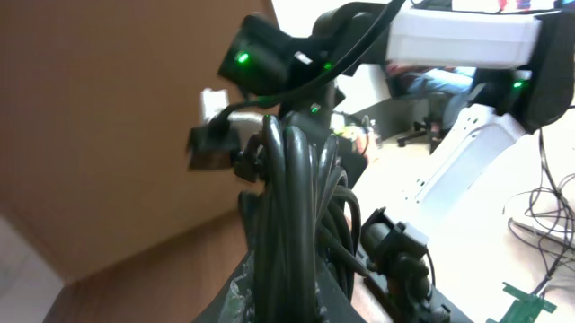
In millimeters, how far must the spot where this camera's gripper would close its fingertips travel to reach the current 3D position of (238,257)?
672

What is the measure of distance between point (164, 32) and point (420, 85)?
2.270 metres

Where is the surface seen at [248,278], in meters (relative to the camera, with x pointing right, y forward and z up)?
(-0.010, 0.072, -0.029)

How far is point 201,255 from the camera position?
0.782m

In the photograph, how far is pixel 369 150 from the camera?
2901 millimetres

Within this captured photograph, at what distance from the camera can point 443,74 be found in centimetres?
235.4

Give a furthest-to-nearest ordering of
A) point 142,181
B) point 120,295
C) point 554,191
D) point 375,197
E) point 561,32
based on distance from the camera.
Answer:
point 375,197, point 554,191, point 142,181, point 120,295, point 561,32

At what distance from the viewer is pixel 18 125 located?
2.318 feet

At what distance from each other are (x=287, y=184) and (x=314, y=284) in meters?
0.025

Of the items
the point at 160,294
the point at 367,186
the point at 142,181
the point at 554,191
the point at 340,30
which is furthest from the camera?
the point at 367,186

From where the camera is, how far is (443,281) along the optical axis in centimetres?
150.3

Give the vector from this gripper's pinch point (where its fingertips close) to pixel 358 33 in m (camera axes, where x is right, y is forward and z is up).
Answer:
(0.066, 0.176, 0.154)

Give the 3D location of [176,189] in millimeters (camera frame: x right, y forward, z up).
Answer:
(-337, 879, -83)

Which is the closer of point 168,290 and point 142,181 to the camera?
point 168,290

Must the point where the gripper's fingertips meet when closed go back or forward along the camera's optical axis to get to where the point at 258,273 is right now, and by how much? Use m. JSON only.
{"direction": "back", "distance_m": 0.021}

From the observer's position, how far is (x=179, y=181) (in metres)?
0.873

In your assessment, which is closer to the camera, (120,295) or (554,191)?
(120,295)

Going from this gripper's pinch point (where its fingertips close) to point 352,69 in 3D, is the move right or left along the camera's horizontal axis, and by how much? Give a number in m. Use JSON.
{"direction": "right", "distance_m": 0.066}

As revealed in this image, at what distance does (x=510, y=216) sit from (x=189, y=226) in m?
1.814

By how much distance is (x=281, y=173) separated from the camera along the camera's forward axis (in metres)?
0.079

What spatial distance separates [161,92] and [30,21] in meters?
0.300

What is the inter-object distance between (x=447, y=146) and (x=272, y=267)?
0.396 meters

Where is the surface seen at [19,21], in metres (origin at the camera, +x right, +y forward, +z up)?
(-0.597, 0.644, 0.312)

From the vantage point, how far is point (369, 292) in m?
0.521

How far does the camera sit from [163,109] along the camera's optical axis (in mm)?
791

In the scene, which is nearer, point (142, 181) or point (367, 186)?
point (142, 181)

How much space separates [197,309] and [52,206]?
1.719ft
